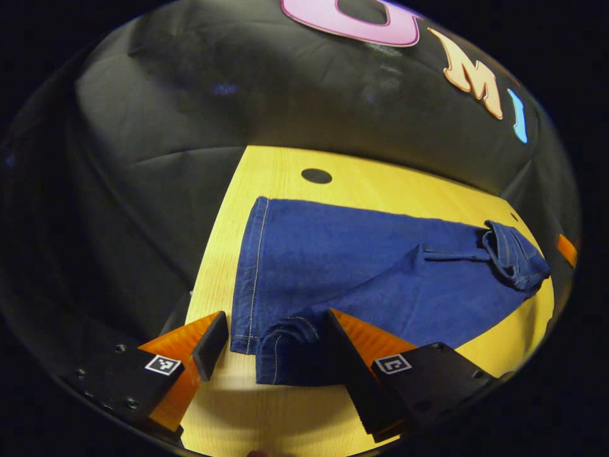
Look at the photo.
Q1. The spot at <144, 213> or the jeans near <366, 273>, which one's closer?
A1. jeans near <366, 273>

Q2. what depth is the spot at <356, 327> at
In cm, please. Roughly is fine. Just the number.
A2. 11

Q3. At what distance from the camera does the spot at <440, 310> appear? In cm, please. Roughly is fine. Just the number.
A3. 16

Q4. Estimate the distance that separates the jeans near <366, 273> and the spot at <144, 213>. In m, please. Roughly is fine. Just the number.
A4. 0.60

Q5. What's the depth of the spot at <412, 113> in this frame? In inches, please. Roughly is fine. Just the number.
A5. 14

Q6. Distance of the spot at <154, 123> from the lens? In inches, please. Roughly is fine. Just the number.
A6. 12

